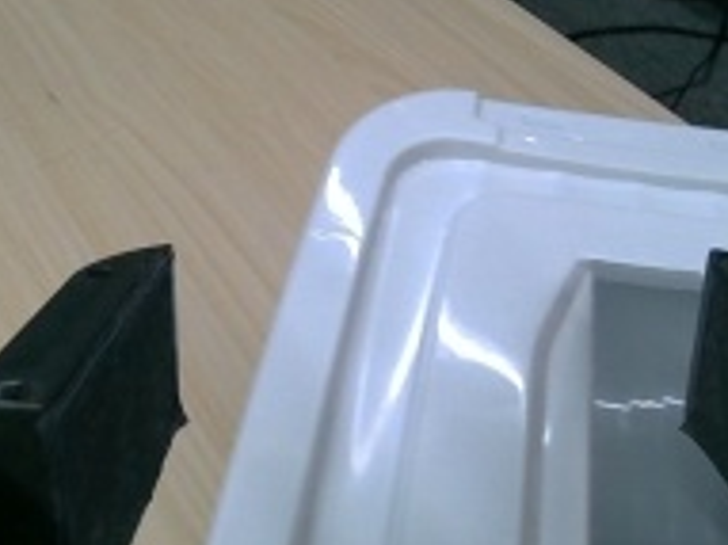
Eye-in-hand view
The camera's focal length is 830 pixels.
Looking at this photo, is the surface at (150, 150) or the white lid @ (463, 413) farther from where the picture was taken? The surface at (150, 150)
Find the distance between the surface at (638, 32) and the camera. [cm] 159 centimeters
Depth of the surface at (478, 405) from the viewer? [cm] 18 centimeters
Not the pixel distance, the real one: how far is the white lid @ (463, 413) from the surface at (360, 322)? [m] 0.03 meters
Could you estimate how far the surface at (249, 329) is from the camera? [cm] 35 centimeters
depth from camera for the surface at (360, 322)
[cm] 20 centimeters
